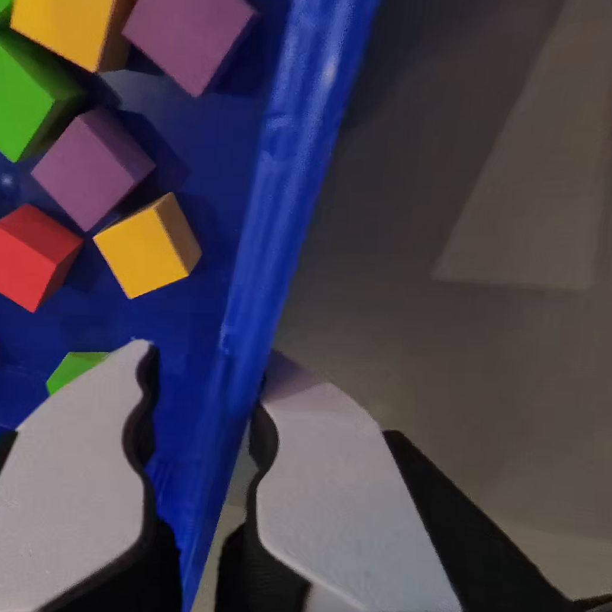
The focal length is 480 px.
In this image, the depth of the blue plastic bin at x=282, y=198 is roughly 9 cm.
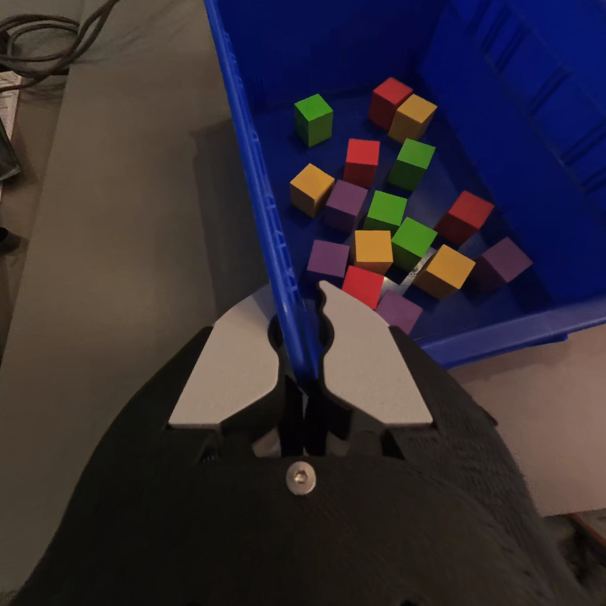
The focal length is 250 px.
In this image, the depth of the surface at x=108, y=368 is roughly 18 cm.
